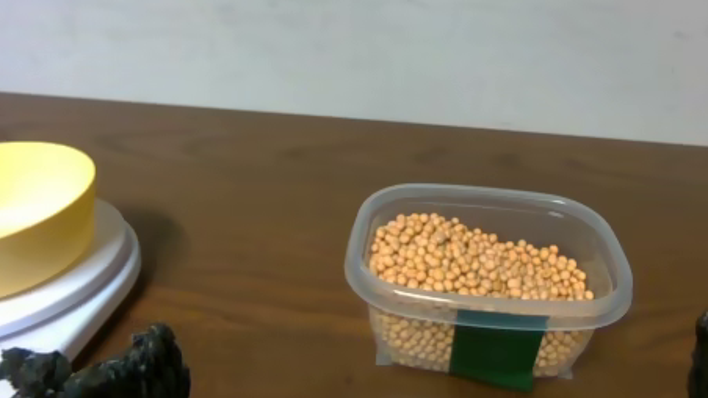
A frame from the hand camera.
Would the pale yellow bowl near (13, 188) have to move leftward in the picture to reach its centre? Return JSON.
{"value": "no"}
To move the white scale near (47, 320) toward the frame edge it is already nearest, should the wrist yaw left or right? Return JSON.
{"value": "right"}
